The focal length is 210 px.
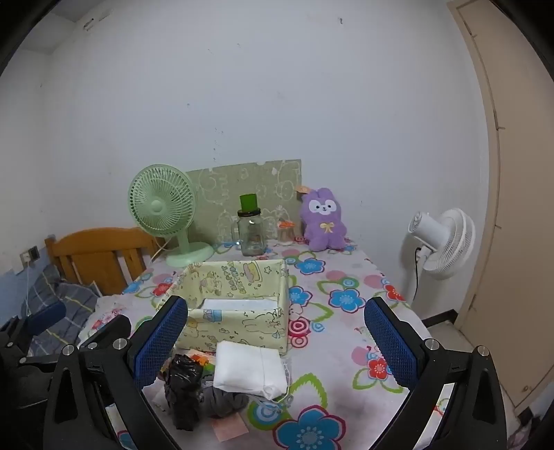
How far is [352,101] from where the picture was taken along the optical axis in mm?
629

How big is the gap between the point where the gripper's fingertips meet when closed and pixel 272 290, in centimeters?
29.5

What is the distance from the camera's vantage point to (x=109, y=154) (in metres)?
0.65

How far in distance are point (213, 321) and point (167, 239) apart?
630mm

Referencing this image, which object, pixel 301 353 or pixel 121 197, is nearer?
pixel 301 353

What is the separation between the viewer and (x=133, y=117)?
61.0cm

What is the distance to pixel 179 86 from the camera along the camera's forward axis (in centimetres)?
58.6

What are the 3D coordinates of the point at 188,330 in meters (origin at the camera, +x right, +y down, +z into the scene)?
(-0.132, 0.142, 0.283)

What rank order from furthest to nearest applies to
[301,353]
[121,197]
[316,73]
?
[121,197]
[316,73]
[301,353]

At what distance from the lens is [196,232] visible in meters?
0.79

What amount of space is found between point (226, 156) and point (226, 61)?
1.242 feet

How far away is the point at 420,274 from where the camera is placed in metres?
0.69

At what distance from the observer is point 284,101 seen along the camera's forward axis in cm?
63.2

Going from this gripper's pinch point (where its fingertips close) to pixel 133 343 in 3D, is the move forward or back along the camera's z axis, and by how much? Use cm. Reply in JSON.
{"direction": "back", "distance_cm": 6.8}

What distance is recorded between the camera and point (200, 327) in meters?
0.28

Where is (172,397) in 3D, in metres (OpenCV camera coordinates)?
(-0.121, 0.188, 0.175)

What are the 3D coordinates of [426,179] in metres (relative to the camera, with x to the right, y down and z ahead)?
(0.652, -0.248, 0.727)

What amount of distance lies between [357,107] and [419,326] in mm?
726

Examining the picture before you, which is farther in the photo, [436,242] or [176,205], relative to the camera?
[436,242]

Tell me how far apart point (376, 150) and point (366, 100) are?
0.661 feet

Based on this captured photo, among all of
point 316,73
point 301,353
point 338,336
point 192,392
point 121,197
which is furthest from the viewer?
point 121,197

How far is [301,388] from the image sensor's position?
0.24m

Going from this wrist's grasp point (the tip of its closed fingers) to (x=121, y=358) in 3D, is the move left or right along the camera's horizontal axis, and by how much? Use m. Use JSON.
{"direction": "left", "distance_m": 0.057}

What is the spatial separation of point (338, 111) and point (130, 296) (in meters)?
0.89

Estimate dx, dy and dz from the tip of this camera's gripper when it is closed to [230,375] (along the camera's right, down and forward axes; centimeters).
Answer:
(-5.4, 12.4, 7.7)

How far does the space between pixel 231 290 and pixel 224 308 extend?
4.1 centimetres

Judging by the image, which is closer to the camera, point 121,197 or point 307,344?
point 307,344
